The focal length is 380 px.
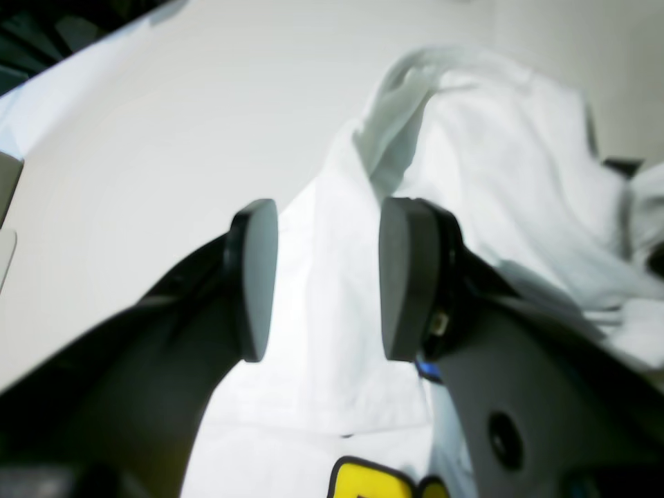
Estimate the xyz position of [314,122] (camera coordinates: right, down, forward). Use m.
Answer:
(-0.011, -0.078, 0.234)

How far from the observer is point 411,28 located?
0.745 ft

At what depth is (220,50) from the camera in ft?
1.069

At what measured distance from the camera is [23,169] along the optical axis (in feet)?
1.395

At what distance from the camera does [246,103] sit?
276 millimetres

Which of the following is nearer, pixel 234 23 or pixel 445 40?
pixel 445 40

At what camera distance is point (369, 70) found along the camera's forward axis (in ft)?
0.753

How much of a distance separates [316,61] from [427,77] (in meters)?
0.095

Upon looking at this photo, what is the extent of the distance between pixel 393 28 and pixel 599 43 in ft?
0.382

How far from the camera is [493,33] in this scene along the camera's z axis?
0.196 metres

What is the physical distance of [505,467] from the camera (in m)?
0.067

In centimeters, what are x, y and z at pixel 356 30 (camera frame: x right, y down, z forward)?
(1.7, -14.6, 25.1)

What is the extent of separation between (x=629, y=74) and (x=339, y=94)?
0.480ft

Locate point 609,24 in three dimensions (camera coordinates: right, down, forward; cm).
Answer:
(12.8, -10.3, 16.7)

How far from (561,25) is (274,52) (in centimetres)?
19.3

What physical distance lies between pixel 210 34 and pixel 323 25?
13.3 cm

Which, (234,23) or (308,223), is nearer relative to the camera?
(308,223)

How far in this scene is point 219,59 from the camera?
32.0 cm

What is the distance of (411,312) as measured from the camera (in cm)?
8.4

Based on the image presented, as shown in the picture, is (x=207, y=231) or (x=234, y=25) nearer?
(x=207, y=231)

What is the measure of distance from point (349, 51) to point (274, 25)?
95mm
